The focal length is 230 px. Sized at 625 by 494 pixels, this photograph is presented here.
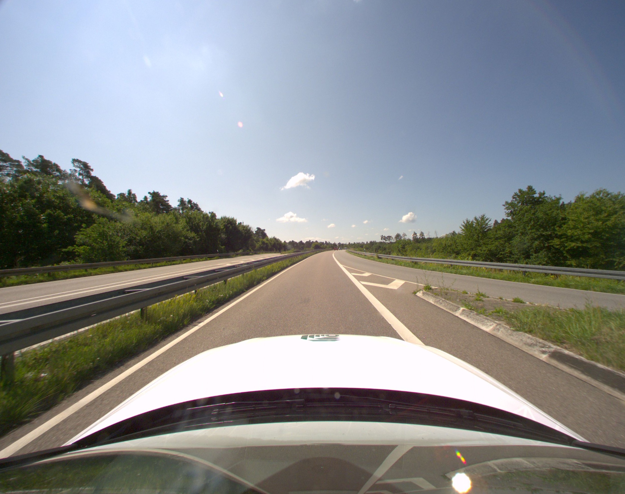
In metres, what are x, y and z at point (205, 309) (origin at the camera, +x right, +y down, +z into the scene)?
(-2.66, 1.51, 5.60)

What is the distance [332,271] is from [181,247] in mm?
26307

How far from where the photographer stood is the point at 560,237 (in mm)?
22431

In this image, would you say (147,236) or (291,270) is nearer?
(291,270)

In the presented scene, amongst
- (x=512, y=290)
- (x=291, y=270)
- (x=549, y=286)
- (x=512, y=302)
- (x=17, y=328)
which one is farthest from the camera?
(x=291, y=270)

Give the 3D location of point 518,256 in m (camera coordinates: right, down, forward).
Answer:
(21.61, 1.18, 25.11)

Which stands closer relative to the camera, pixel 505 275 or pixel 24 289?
pixel 24 289

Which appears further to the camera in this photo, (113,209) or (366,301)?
(113,209)

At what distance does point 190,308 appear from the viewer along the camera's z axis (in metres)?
5.15

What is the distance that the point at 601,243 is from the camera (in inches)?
775

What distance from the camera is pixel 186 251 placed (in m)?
32.5

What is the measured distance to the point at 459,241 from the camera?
3621 centimetres

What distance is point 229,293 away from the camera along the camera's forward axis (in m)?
7.40

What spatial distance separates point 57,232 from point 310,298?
29.7 m

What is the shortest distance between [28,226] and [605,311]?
35558 millimetres

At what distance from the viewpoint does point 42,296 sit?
25.6 ft

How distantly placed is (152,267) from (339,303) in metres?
19.3

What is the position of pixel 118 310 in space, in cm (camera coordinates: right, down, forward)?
(-309, 100, 363)

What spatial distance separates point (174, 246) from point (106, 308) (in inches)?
1138

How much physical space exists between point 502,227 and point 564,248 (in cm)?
806

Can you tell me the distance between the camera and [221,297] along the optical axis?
6742 mm

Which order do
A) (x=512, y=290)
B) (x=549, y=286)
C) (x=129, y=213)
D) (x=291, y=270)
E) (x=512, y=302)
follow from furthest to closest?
(x=129, y=213)
(x=291, y=270)
(x=549, y=286)
(x=512, y=290)
(x=512, y=302)

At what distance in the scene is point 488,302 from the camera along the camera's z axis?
555 cm
